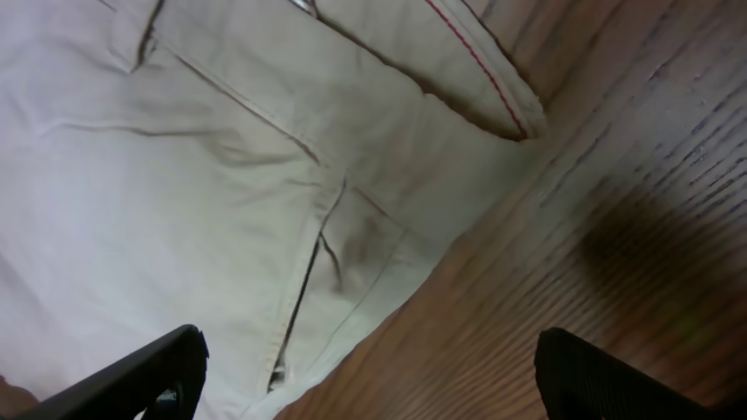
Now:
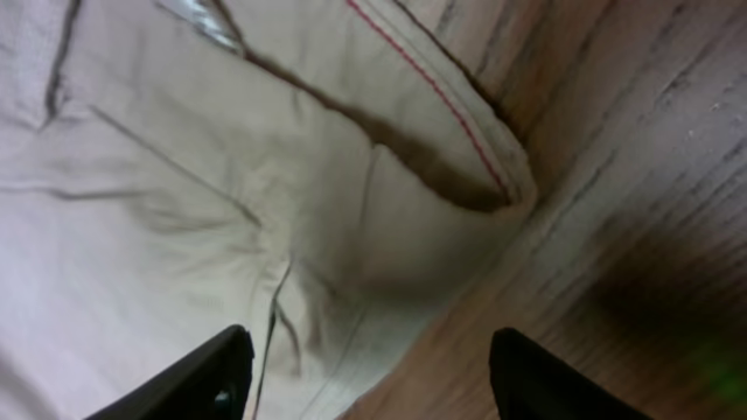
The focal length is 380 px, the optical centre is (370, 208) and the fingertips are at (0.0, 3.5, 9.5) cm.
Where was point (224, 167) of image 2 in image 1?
[291, 111]
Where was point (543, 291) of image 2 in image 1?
[547, 240]
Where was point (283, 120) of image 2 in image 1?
[346, 72]
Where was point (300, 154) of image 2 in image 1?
[359, 100]
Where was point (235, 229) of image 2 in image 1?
[294, 164]
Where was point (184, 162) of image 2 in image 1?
[256, 106]
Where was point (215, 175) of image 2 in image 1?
[282, 118]
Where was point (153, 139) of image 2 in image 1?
[229, 85]
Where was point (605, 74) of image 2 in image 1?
[606, 63]
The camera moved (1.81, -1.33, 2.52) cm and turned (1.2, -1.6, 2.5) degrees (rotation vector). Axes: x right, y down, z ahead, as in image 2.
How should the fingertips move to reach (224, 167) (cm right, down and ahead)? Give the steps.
Match in image 1: (291, 111)
Lens distortion: small
With the camera's turn undone = (291, 111) rotated by (-1.2, 1.6, -2.5) degrees = (298, 123)
Disparity in x = 298 - 224 = 74 px
Pixels from centre = 298 - 370 = -72 px
Depth = (focal length * move right - pixels from centre * move ahead) / disparity = (380 * 1.81 - (-72) * 2.52) / 74 = (687.8 - (-181.44)) / 74 = 869.24 / 74 = 11.7 cm
Right of the camera = (x - centre x) * depth / focal length = (224 - 370) * 11.7 / 380 = -4.5 cm
Down from the camera = (y - centre y) * depth / focal length = (167 - 208) * 11.7 / 380 = -1.3 cm
Offset = (right, down, depth) - fingertips = (-4.5, -1.3, 11.7) - (0.0, 3.5, 9.5) = (-4.5, -4.8, 2.2) cm
Between the fingers? no
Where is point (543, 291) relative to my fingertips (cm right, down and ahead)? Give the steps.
Match in image 1: (547, 240)
Lens distortion: small
With the camera's turn undone = (547, 240) rotated by (-1.2, 1.6, -2.5) degrees = (562, 240)
Disparity in y = 240 - 291 = -51 px
Pixels from centre = 240 - 208 = 32 px
Depth = (focal length * move down - pixels from centre * move ahead) / disparity = (380 * (-1.33) - 32 * 2.52) / (-51) = (-505.4 - 80.64) / (-51) = -586.04 / (-51) = 11.5 cm
Right of the camera = (x - centre x) * depth / focal length = (543 - 370) * 11.5 / 380 = 5.2 cm
Down from the camera = (y - centre y) * depth / focal length = (291 - 208) * 11.5 / 380 = 2.5 cm
Offset = (right, down, depth) - fingertips = (5.2, 2.5, 11.5) - (0.0, 3.5, 9.5) = (5.2, -1.0, 2.0) cm
Between the fingers? no
